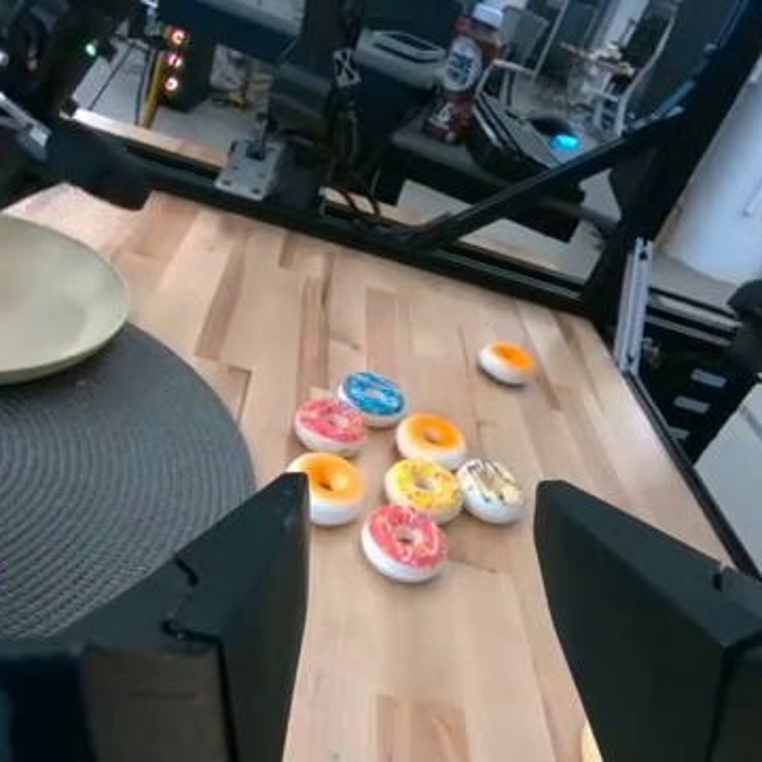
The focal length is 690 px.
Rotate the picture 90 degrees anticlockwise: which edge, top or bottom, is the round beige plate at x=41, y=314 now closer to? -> bottom
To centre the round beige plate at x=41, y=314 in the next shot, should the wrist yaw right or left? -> left
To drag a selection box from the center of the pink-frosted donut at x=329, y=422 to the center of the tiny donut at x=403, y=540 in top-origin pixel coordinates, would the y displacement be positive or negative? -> positive
